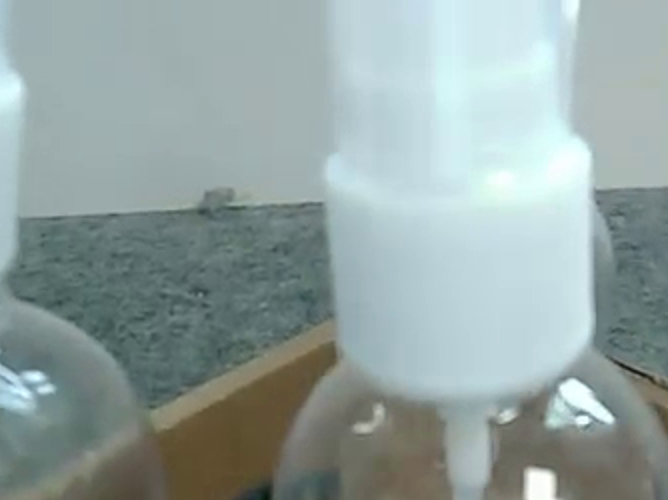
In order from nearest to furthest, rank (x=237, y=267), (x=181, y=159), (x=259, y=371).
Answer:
(x=259, y=371)
(x=237, y=267)
(x=181, y=159)

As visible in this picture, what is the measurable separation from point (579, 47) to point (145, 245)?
15.7 centimetres

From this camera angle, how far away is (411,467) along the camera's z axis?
0.262ft

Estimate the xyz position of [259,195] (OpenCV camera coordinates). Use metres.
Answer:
(-0.026, -0.019, 0.324)

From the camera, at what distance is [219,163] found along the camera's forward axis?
1.045 ft

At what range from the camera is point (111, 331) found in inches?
10.30

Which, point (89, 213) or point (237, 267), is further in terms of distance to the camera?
point (89, 213)

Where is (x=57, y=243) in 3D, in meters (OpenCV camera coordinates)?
(-0.089, -0.002, 0.306)

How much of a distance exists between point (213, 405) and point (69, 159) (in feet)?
0.563

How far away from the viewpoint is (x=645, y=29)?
0.970 ft

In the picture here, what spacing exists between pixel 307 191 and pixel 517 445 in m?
0.251

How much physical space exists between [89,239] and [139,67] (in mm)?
58

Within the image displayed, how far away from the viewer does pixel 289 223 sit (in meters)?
0.309

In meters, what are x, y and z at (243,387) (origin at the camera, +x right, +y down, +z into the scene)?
(-0.017, 0.026, 0.174)

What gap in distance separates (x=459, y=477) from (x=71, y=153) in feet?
0.863

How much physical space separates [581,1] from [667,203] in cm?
7.6

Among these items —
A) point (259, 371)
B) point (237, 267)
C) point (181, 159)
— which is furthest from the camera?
point (181, 159)

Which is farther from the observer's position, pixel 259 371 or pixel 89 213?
pixel 89 213

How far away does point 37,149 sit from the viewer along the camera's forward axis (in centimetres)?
31.5

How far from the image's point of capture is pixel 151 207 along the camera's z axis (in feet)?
1.069

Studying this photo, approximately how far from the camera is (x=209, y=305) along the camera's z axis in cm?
27.0

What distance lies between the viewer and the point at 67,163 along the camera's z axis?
31.8 cm
